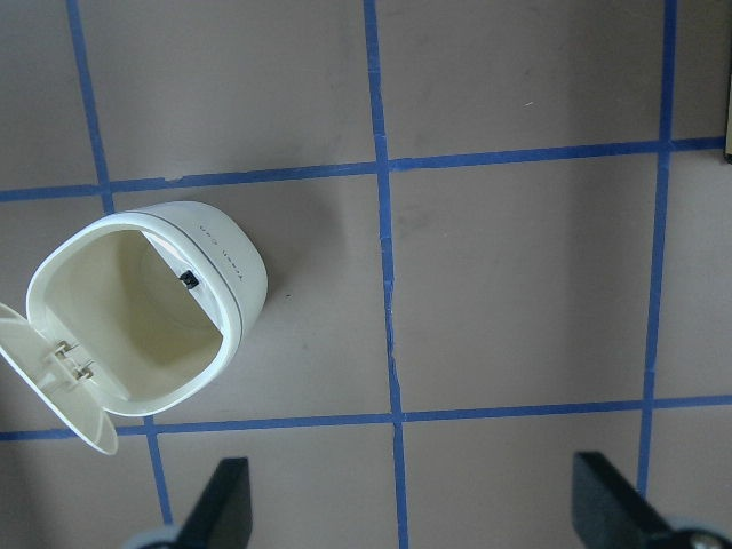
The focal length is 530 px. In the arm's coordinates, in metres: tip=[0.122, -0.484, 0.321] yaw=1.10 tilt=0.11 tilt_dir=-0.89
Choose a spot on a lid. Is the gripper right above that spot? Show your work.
Lid: at (39, 360)
Spot straight below the gripper: (398, 272)
Gap right in the image ≈ -0.227 m
Gap up in the image ≈ -0.026 m
Image right, in the arm's axes = (cos(yaw), sin(yaw)) = (cos(1.10), sin(1.10)) = (0.454, 0.891)
Image up, in the arm's axes = (-sin(yaw), cos(yaw)) = (-0.891, 0.454)
Move = gap right × image right + gap up × image up = -0.227 × (0.454, 0.891) + (-0.026) × (-0.891, 0.454) = (-0.080, -0.214) m
Target = tip + move = (0.122, -0.484) + (-0.080, -0.214) = (0.042, -0.698) m
Length of the move = √((-0.080)² + (-0.214)²) = 0.228 m
Lined up (within 0.02 m)? 0.228 ≥ 0.02, so no
